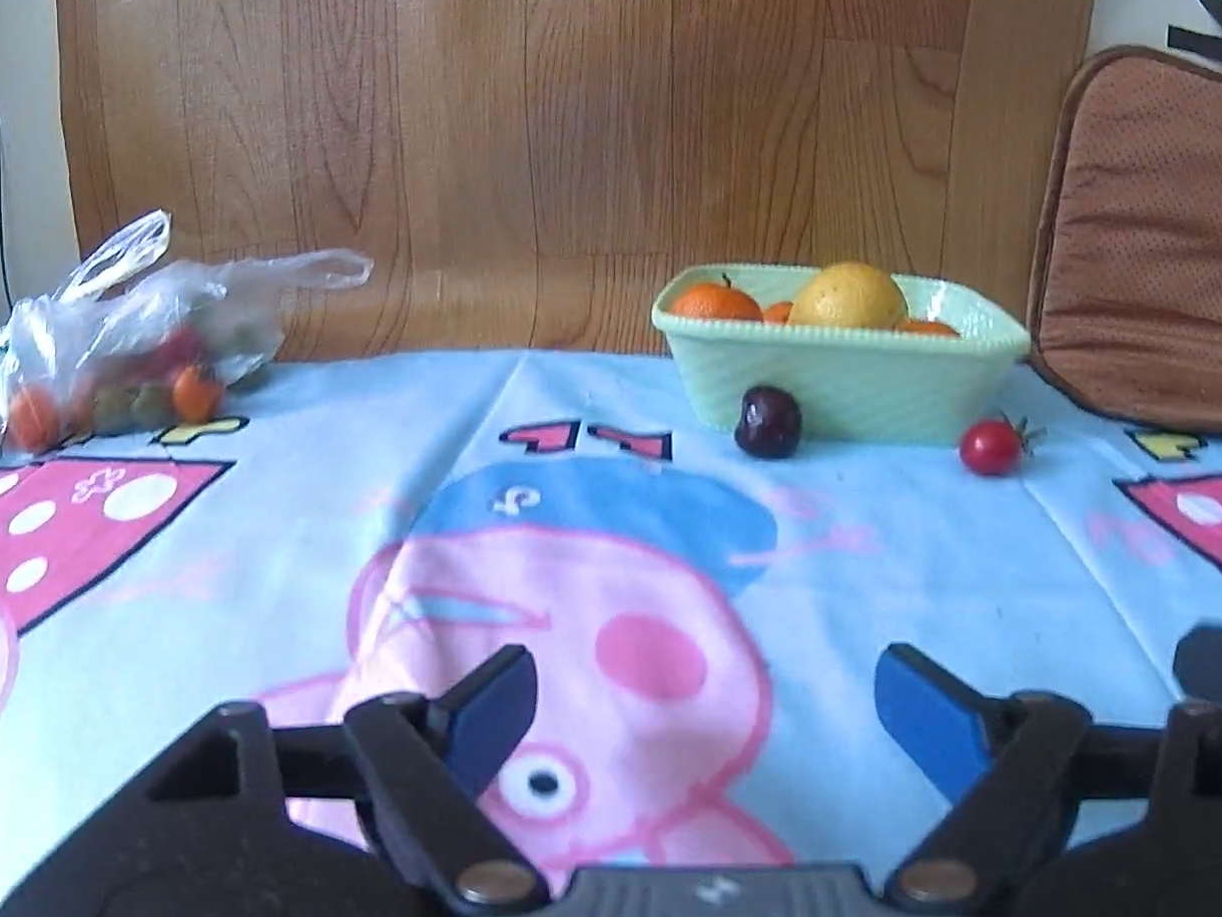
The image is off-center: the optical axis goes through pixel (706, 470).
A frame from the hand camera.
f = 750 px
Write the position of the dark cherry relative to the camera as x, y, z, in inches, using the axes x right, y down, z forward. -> [0.8, -1.0, 11.9]
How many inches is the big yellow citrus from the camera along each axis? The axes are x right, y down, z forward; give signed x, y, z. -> [2.4, -3.5, 13.2]
